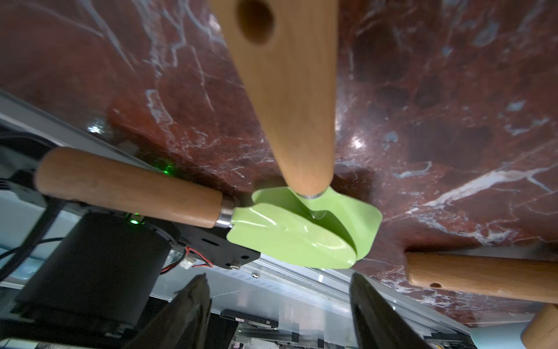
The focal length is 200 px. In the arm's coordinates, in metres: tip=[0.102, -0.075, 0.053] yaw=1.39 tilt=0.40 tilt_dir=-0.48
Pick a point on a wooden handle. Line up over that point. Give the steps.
Wooden handle: at (76, 175)
Where the gripper would land: (285, 217)
Offset right in the picture: about -0.094 m
Offset up in the picture: about 0.039 m
Picture right, in the arm's axes = (cos(yaw), sin(yaw)) = (cos(1.39), sin(1.39)) = (0.180, 0.984)
Picture up, in the arm's axes = (-sin(yaw), cos(yaw)) = (-0.984, 0.180)
Move = offset right * picture right + offset up * picture up = -0.094 * (0.180, 0.984) + 0.039 * (-0.984, 0.180) = (-0.055, -0.085) m
New position = tip + move = (0.102, -0.075) + (-0.055, -0.085) = (0.047, -0.160) m
Distance to move = sqrt((-0.055)^2 + (-0.085)^2) = 0.101 m
Lined up before the move (within 0.02 m)? 0.101 >= 0.02, so no
